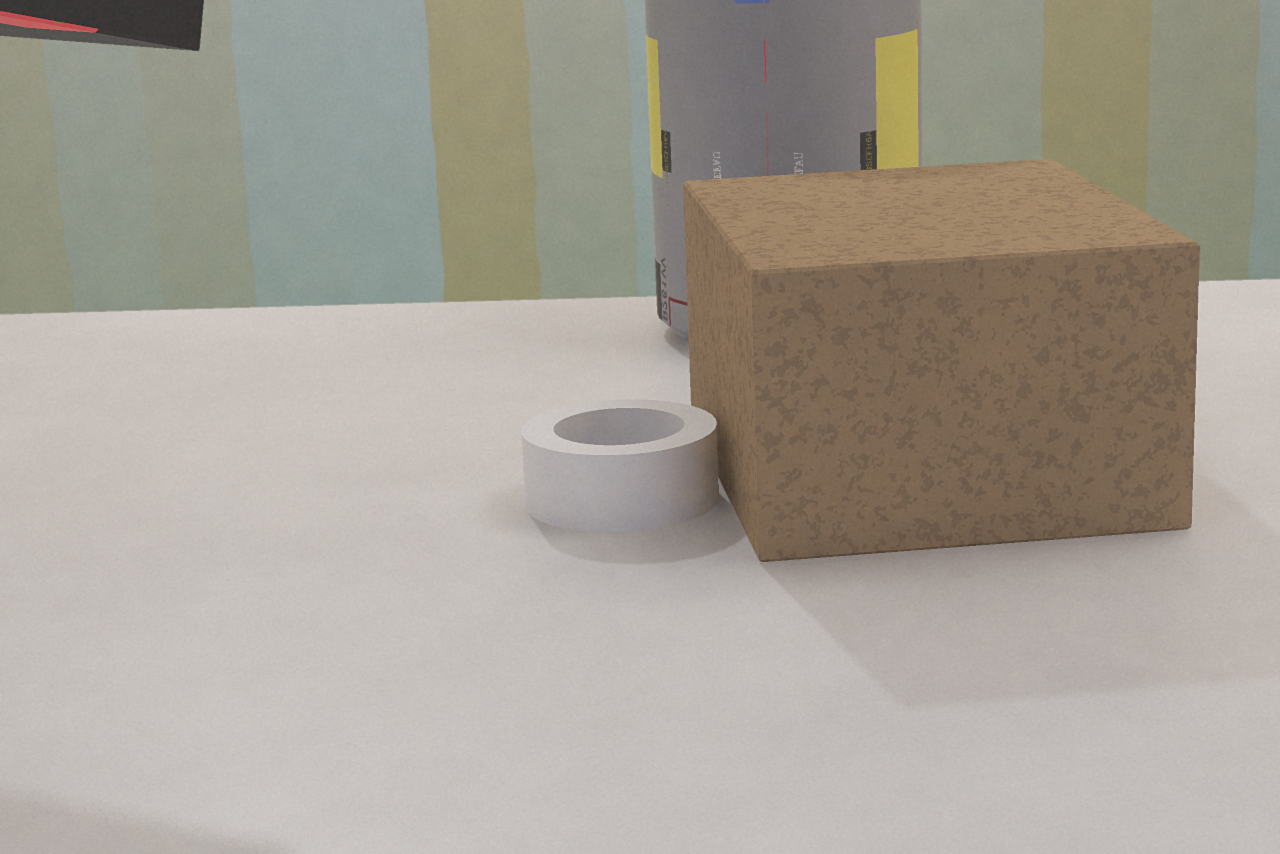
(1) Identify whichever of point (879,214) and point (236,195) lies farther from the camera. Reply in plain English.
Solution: Between point (879,214) and point (236,195), the one lying at greater depth is point (236,195).
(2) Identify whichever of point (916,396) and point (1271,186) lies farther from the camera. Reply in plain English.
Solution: Between point (916,396) and point (1271,186), the one lying at greater depth is point (1271,186).
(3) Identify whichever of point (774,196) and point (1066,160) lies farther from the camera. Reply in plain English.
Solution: Between point (774,196) and point (1066,160), the one lying at greater depth is point (1066,160).
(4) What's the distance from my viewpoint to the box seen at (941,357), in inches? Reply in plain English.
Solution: Looking through the camera, the box seen at (941,357) is about 19.8 inches away.
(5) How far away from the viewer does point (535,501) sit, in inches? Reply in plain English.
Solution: Point (535,501) is at a depth of 21.5 inches.
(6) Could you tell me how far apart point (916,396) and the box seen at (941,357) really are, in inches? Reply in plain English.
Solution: Measured in 3D, the distance from point (916,396) to the box seen at (941,357) is 0.4 inches.
